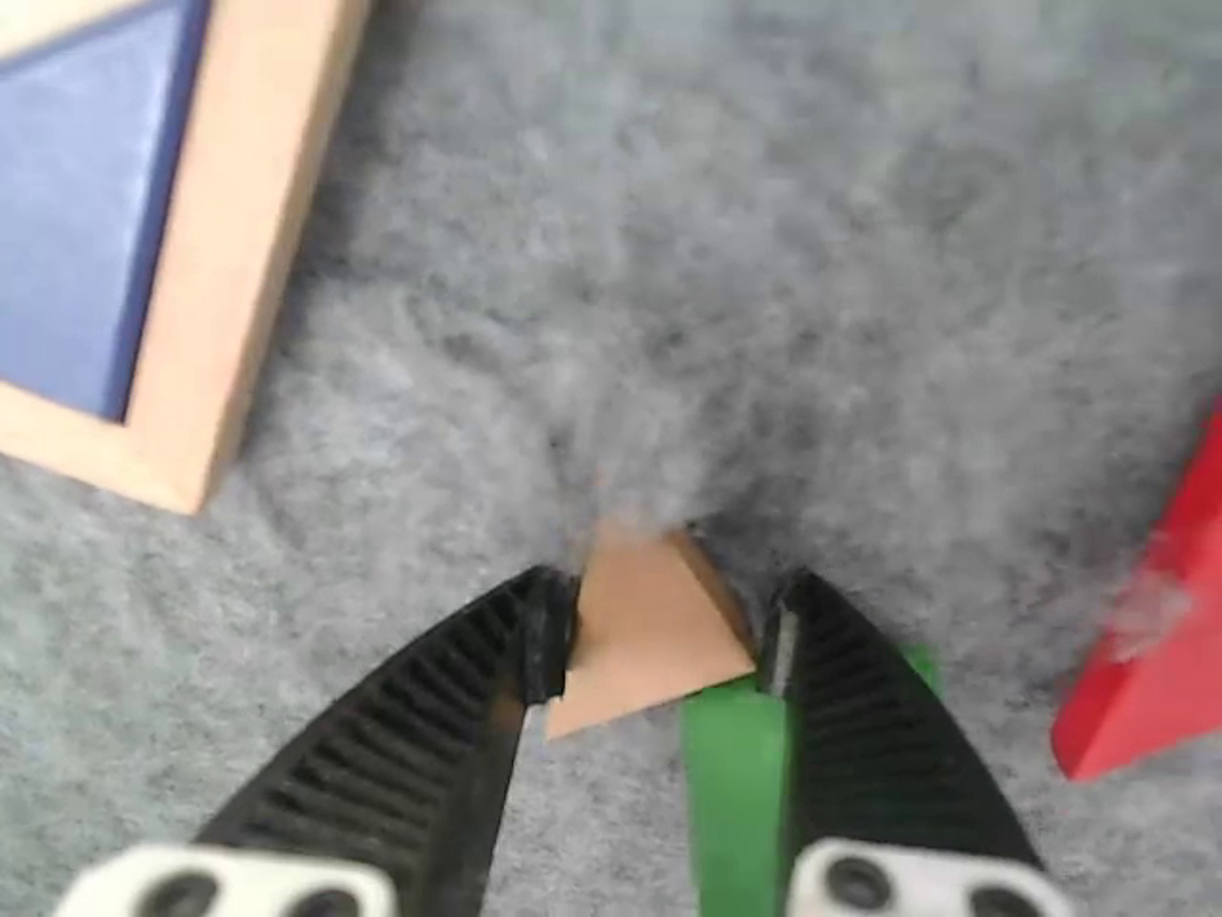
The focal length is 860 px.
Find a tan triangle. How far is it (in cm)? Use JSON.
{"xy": [648, 640], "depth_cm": 11.6}
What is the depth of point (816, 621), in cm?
10.9
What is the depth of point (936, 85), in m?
0.084
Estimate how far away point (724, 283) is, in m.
0.097
